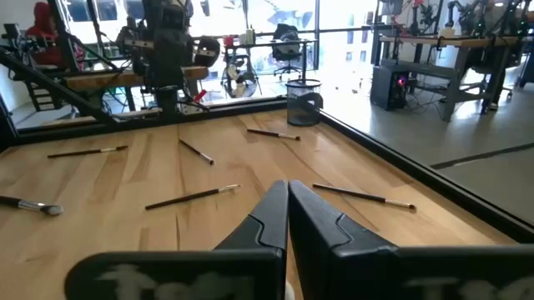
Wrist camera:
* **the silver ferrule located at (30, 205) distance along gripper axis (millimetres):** 236
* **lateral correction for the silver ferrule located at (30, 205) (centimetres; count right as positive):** -34.8
